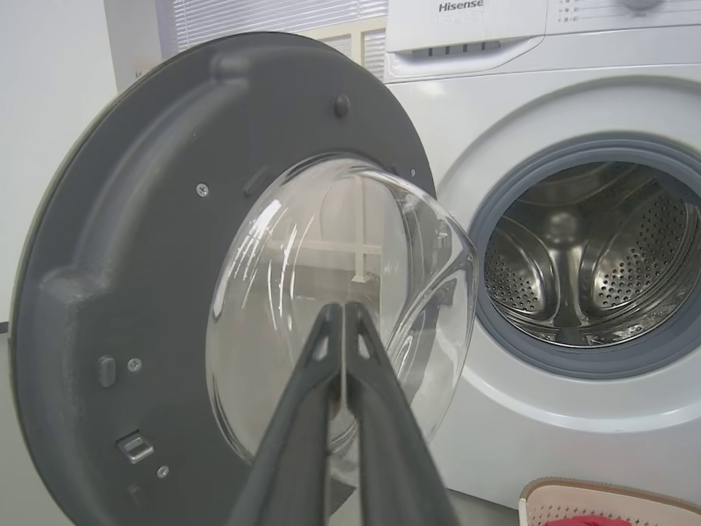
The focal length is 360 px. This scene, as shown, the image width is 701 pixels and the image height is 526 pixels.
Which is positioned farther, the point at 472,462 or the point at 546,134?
the point at 472,462

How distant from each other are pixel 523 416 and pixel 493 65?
0.51 meters

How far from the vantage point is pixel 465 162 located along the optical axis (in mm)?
494

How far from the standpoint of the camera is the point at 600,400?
50.3 cm

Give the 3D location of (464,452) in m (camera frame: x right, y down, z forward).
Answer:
(0.211, 0.350, 0.640)

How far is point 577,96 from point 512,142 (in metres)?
0.08

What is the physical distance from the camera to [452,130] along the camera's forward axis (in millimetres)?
489

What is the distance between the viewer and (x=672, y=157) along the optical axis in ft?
1.32

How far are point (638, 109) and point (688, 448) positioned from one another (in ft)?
1.45

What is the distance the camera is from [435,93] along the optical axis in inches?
19.42

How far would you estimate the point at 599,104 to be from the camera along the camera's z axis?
42.1cm

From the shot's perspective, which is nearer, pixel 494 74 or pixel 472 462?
pixel 494 74

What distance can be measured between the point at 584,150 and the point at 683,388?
1.109 feet

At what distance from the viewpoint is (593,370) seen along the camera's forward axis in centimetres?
50.0

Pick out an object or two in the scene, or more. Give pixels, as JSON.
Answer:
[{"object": "washing machine door", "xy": [152, 242]}]

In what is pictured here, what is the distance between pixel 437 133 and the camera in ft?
1.62

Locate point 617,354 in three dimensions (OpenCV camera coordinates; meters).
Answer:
(0.372, 0.128, 0.488)

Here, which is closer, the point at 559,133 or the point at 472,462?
the point at 559,133
